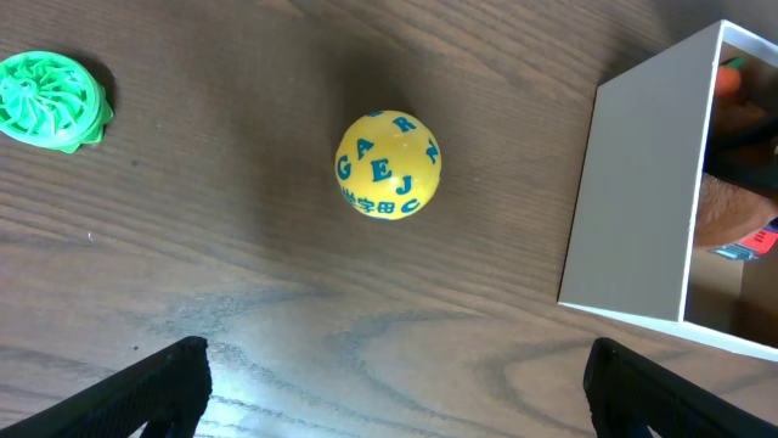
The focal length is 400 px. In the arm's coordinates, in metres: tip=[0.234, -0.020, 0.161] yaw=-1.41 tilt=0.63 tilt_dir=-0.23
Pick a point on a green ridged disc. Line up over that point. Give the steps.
Green ridged disc: pixel (50, 100)
Spot straight below the gripper: (319, 300)
Error right in the picture ≈ -0.149 m
Error up in the picture ≈ 0.110 m
Picture right, in the arm's axes = (cos(yaw), sin(yaw)) = (cos(-1.41), sin(-1.41)) = (0.160, -0.987)
Picture up, in the arm's axes = (-sin(yaw), cos(yaw)) = (0.987, 0.160)
Move = error right × picture right + error up × picture up = -0.149 × (0.160, -0.987) + 0.110 × (0.987, 0.160) = (0.085, 0.165) m
New position = tip + move = (0.234, -0.020) + (0.085, 0.165) = (0.319, 0.145) m
Distance to move = √(0.085² + 0.165²) = 0.186 m
Lined up before moving (within 0.02 m)? 0.186 ≥ 0.02, so no
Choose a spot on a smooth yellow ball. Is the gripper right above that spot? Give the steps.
Smooth yellow ball: pixel (388, 164)
Spot straight below the gripper: (319, 300)
Error right in the picture ≈ 0.029 m
Error up in the picture ≈ 0.077 m
Picture right, in the arm's axes = (cos(yaw), sin(yaw)) = (cos(-1.41), sin(-1.41)) = (0.160, -0.987)
Picture up, in the arm's axes = (-sin(yaw), cos(yaw)) = (0.987, 0.160)
Move = error right × picture right + error up × picture up = 0.029 × (0.160, -0.987) + 0.077 × (0.987, 0.160) = (0.081, -0.016) m
New position = tip + move = (0.234, -0.020) + (0.081, -0.016) = (0.315, -0.036) m
Distance to move = √(0.081² + (-0.016)²) = 0.083 m
Lined up (within 0.02 m)? 0.083 ≥ 0.02, so no
